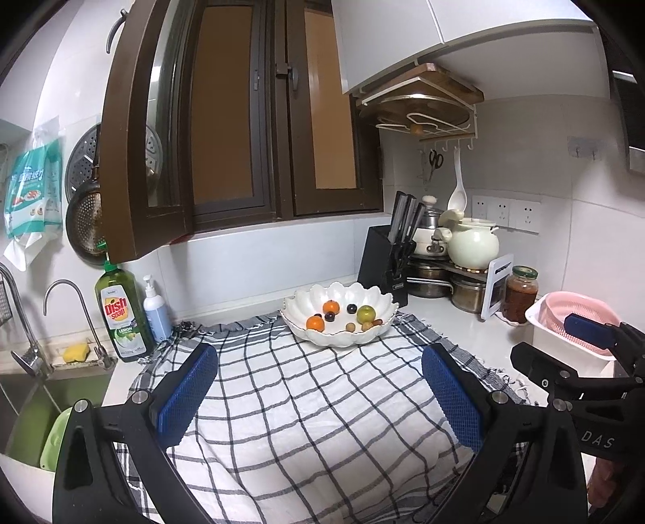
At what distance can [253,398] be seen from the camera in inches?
15.30

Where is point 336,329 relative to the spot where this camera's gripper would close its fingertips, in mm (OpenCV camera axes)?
(41, 101, 468)

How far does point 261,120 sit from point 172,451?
898mm

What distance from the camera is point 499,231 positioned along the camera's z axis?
0.63 meters

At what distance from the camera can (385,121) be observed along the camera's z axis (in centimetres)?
58.6

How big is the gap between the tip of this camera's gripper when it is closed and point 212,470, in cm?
29.1

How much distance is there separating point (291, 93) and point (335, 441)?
88.7cm

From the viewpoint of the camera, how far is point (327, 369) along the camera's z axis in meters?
0.46

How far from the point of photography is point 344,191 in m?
0.81

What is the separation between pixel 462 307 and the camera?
63.8cm

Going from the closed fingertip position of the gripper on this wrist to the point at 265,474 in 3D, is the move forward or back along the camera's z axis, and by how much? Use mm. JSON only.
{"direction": "forward", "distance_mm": 111}

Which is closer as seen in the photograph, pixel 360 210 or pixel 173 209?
pixel 173 209

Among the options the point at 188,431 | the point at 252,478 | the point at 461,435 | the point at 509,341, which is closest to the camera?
the point at 461,435

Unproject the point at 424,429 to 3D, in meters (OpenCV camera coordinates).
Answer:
(0.156, 0.232, 0.292)

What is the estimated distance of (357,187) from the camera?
84.7 cm

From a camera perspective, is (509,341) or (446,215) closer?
(509,341)

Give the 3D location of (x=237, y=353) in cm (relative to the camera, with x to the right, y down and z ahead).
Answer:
(-18.7, 18.1, 52.5)

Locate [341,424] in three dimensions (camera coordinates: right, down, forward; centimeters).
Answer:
(3.3, 22.9, 32.7)

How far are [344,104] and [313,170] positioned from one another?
30.5cm

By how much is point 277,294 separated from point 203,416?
0.43 meters

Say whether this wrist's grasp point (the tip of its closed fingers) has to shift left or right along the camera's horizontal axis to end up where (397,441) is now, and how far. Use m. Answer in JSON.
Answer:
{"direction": "right", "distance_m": 0.111}

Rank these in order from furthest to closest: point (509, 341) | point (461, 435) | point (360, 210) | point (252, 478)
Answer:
point (360, 210) → point (509, 341) → point (252, 478) → point (461, 435)

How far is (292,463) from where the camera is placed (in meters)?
0.26

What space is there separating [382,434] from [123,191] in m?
0.52

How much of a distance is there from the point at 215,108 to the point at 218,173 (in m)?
0.23

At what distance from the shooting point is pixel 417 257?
725 millimetres

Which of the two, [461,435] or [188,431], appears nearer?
[461,435]
